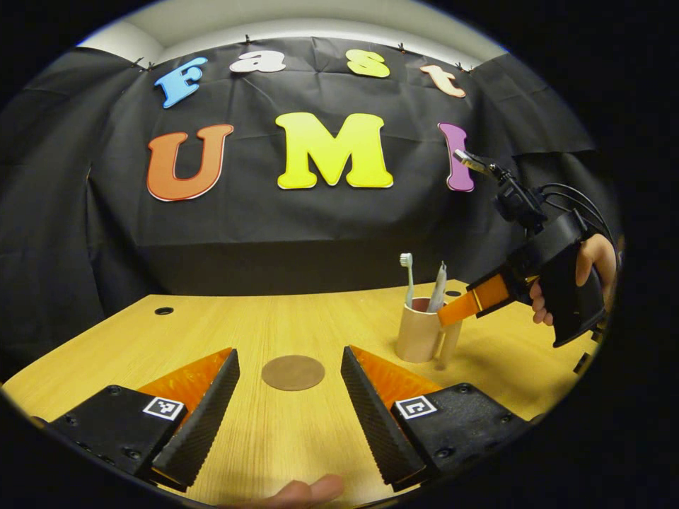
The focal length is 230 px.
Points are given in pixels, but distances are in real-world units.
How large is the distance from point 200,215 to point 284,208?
0.24 meters

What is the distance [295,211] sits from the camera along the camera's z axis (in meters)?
0.59

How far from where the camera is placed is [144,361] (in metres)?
0.21

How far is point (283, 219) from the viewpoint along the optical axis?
58.6 centimetres

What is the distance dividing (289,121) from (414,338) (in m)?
0.69

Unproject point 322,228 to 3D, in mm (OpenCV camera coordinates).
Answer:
(-44, -80, 613)

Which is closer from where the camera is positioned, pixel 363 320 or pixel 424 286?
pixel 363 320

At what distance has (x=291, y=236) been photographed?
1.947ft

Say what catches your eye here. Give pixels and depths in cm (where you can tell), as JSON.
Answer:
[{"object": "tabletop", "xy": [197, 333], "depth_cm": 34.5}, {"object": "toothbrush", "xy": [409, 279]}, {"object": "cup", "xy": [420, 333], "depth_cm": 29.9}, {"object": "coaster", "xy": [293, 372], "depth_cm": 27.1}]

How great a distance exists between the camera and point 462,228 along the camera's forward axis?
71.4cm

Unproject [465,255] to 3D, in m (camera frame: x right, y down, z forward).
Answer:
(0.458, 0.001, 0.728)

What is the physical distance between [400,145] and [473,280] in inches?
23.48

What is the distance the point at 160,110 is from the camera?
0.45 m

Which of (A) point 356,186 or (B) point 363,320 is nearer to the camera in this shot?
(B) point 363,320

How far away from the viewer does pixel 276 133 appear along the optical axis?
1.842 feet

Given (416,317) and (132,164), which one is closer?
(416,317)

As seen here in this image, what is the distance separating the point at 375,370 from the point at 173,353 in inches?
13.25

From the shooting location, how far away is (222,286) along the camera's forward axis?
57.7 centimetres
